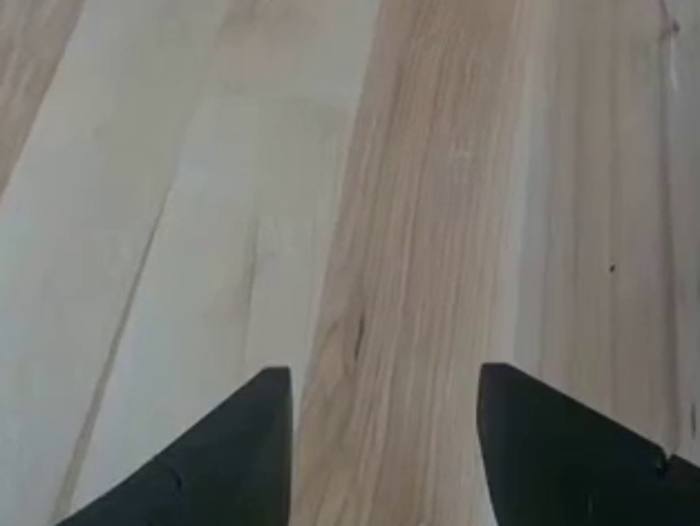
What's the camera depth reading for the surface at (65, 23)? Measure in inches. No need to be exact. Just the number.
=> 8
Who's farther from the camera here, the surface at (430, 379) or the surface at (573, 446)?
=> surface at (430, 379)
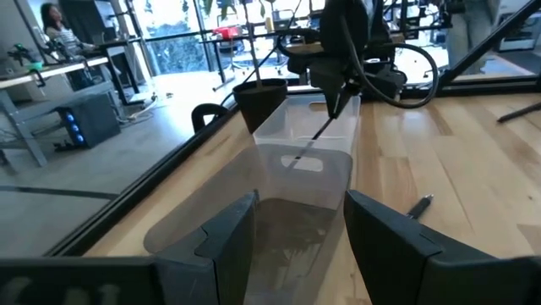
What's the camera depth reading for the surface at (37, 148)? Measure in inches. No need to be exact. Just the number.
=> 102
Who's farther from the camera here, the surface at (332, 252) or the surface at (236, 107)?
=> surface at (236, 107)
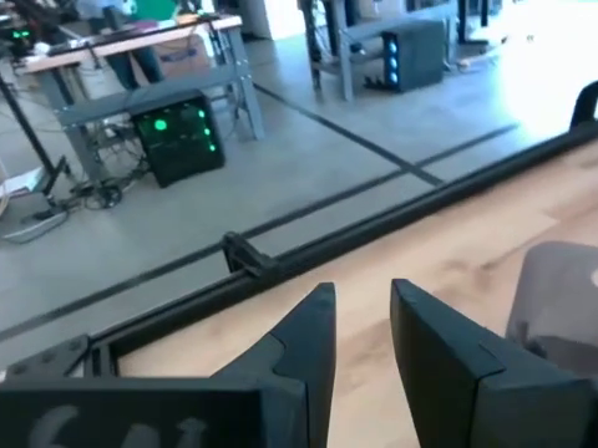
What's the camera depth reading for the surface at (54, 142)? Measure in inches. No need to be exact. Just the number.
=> 129
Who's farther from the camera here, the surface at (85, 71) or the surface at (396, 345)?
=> surface at (85, 71)
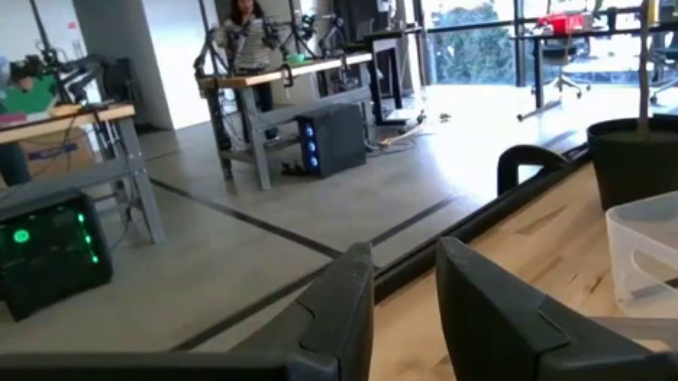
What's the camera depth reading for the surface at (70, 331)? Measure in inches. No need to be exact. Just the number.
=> 83
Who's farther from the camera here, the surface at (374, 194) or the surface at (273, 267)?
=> surface at (374, 194)
